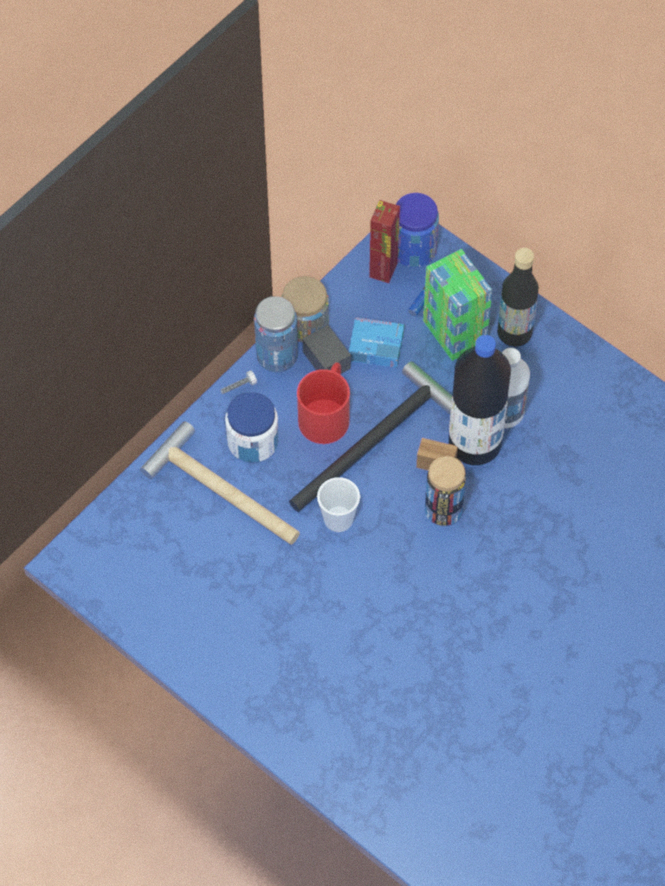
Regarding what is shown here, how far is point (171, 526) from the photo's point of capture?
142.45 inches

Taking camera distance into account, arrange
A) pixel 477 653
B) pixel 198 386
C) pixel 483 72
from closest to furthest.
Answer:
pixel 477 653 < pixel 198 386 < pixel 483 72

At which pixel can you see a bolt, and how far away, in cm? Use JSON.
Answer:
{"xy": [236, 384], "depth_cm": 372.7}

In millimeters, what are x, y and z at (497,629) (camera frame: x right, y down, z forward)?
(259, 293, 3529)

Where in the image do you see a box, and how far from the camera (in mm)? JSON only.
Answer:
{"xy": [376, 342], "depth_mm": 3750}

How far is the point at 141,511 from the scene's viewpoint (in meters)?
3.631

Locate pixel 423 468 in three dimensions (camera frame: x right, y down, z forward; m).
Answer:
(0.149, 0.042, 3.664)

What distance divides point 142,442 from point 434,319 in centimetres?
94.5

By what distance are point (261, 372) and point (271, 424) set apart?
18.0 cm

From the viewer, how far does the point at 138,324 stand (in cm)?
420.3

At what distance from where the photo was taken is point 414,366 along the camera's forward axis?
3.732m

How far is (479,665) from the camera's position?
3.499m

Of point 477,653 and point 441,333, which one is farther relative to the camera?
point 441,333

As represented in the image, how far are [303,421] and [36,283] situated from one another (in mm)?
527

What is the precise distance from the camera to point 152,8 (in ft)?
16.488

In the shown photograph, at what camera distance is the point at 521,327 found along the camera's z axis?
12.227 feet

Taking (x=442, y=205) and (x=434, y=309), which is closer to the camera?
(x=434, y=309)

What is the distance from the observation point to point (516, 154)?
482.8cm

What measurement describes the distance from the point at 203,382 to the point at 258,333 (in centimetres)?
89.9
